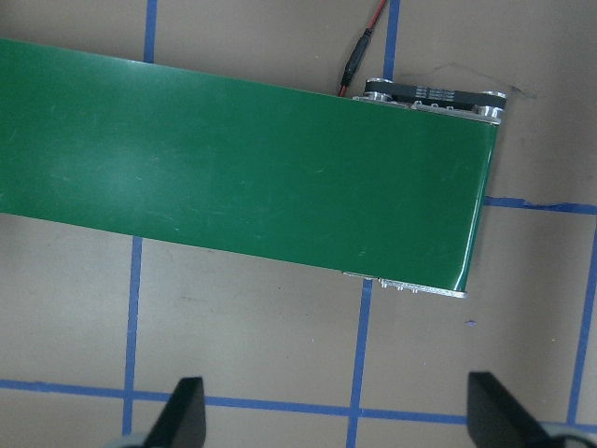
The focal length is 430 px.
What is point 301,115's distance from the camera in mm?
374

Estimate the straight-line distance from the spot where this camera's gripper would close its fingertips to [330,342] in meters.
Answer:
0.312

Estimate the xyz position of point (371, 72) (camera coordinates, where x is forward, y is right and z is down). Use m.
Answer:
(0.438, 0.069, -0.151)

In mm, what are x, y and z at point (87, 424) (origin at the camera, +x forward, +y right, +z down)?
(469, -237, 222)

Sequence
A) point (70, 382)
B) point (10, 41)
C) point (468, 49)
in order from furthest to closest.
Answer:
point (70, 382)
point (468, 49)
point (10, 41)

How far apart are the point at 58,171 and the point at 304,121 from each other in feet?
0.720

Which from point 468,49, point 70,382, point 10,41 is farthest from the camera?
point 70,382

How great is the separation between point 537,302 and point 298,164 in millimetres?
301

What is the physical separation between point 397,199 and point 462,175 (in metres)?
0.060

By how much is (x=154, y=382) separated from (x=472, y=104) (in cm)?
42.3

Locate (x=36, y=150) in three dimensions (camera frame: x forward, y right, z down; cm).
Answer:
(37.5, -23.4, -6.2)

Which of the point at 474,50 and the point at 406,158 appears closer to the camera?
the point at 406,158

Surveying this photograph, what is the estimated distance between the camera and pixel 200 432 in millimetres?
138

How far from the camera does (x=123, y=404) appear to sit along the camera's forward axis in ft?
1.533

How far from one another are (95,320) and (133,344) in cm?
4.8

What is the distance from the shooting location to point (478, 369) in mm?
467

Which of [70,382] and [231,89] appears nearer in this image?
[231,89]

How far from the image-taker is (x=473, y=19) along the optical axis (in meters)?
0.434

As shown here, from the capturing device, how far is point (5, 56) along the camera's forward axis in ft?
1.216

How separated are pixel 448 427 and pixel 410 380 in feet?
0.227

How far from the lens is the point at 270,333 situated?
1.514 ft

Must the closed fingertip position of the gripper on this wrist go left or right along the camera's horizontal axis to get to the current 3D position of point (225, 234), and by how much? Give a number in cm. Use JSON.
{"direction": "left", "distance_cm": 8.0}

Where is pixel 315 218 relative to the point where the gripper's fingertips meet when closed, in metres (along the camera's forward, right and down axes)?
(0.222, -0.001, -0.062)

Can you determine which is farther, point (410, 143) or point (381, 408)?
point (381, 408)

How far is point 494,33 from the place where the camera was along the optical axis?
1.428 ft

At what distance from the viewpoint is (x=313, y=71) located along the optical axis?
43.6 cm

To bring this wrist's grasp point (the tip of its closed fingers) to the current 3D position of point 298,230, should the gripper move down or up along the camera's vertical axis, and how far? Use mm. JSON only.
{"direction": "up", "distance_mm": 52}
